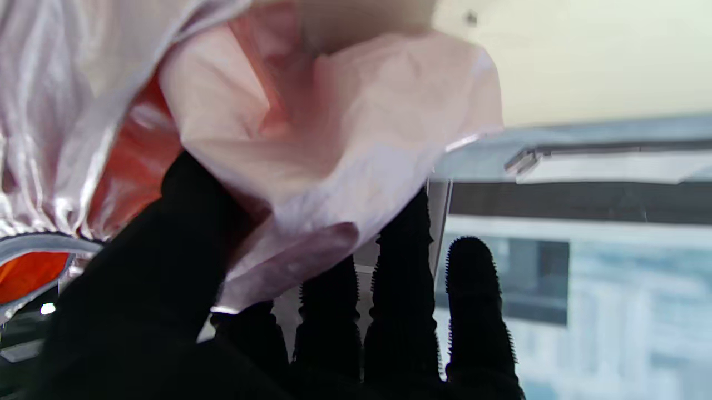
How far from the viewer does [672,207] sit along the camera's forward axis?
1.305 feet

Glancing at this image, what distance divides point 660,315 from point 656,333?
0.023 meters

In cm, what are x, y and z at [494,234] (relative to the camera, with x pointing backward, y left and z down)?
(-48.5, -24.1, 4.4)

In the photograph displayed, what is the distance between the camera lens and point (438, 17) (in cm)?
23.5

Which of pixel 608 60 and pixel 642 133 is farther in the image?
pixel 642 133

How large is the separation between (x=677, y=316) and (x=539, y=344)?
165 millimetres

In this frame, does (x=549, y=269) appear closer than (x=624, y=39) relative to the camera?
No

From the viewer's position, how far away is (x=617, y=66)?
0.293 metres

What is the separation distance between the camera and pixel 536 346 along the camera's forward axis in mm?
442

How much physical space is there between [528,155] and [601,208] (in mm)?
123

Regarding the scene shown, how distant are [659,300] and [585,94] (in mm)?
290

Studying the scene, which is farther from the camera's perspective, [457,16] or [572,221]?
[572,221]

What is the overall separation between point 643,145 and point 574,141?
3.15 inches

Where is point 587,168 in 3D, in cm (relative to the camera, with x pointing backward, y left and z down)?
(-44.4, -36.0, -5.7)

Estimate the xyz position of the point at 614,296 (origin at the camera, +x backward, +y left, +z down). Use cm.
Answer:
(-41.2, -37.3, 12.4)

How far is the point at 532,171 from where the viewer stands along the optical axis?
0.472 meters

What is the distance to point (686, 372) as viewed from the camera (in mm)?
369

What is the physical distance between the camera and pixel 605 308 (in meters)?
0.414

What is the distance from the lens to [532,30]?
24.8 centimetres

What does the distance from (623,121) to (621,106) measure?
56 millimetres

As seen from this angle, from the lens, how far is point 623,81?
0.320 meters
